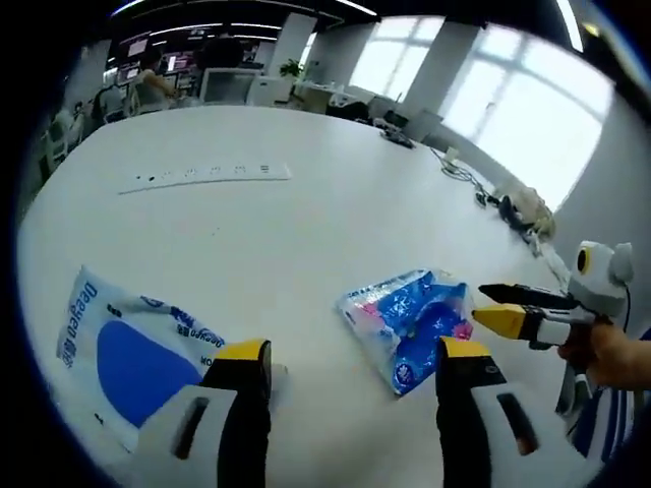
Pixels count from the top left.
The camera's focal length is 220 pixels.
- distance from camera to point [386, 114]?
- Approx. 2139 millimetres.
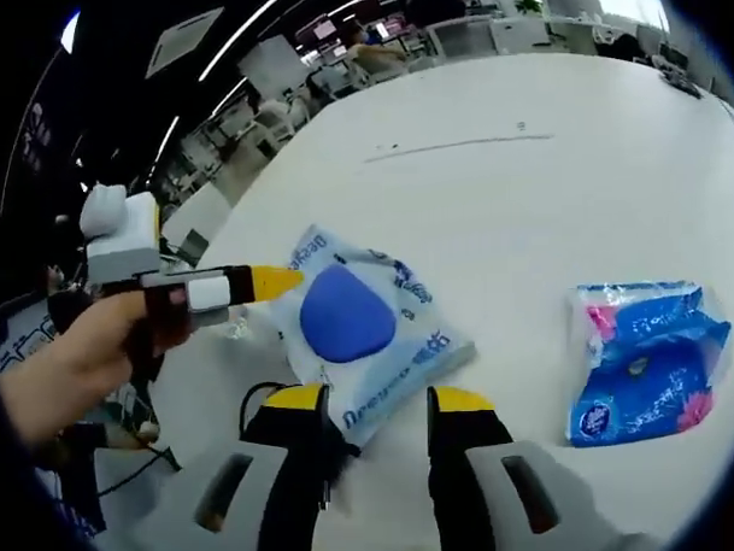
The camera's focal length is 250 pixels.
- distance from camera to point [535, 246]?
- Approx. 171 millimetres.
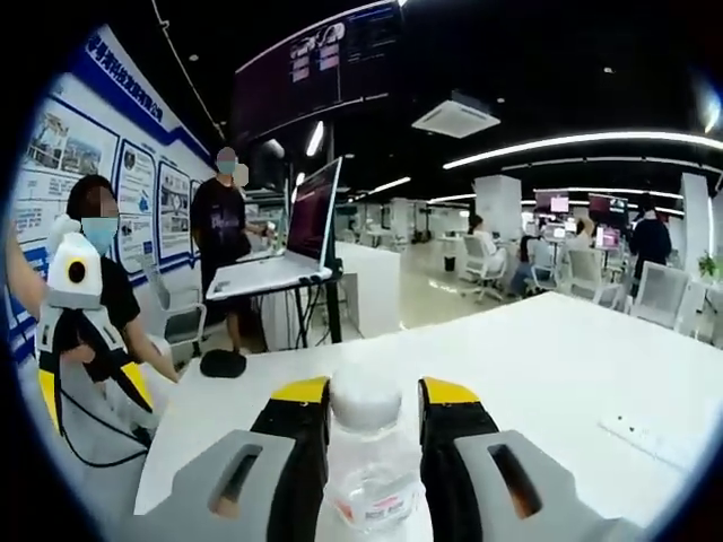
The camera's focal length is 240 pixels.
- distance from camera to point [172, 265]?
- Approx. 1981 millimetres.
